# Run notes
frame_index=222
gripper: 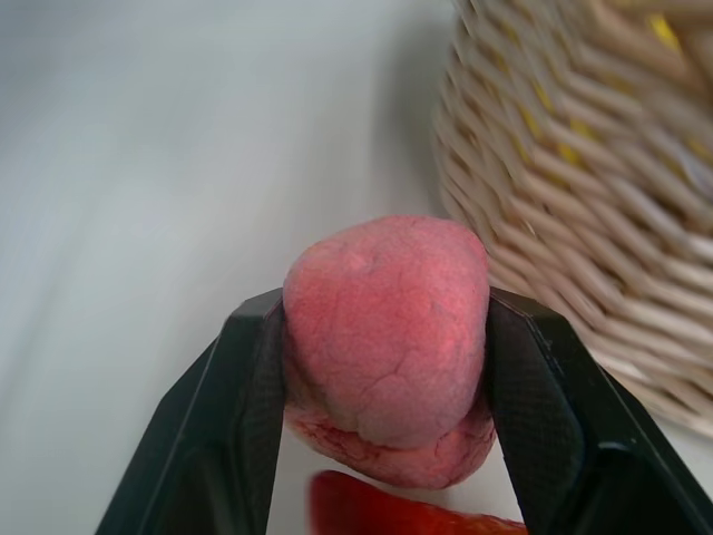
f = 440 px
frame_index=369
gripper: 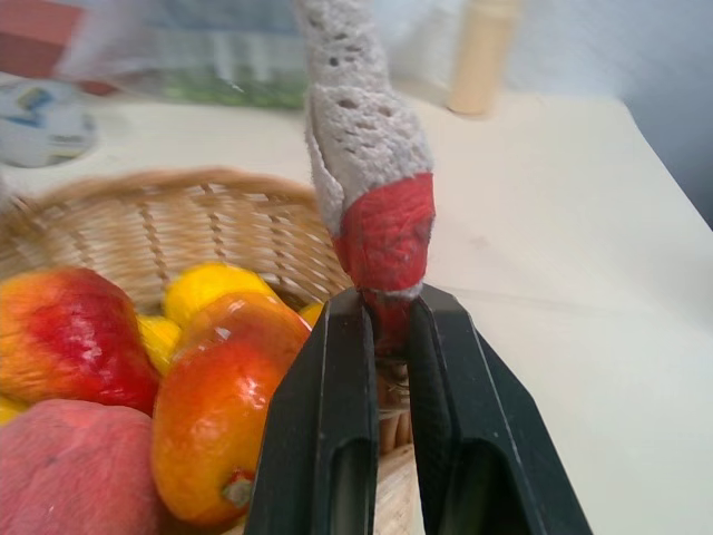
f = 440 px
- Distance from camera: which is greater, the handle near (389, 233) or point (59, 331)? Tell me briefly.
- Point (59, 331).
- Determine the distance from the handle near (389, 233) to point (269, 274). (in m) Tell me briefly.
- About 0.183 m apart.
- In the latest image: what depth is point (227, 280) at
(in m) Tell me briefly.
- 0.210 m or so.
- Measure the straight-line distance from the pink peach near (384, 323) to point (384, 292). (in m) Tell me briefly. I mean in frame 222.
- About 0.006 m, straight-line.
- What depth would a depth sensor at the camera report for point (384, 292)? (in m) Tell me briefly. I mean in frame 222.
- About 0.076 m from the camera.
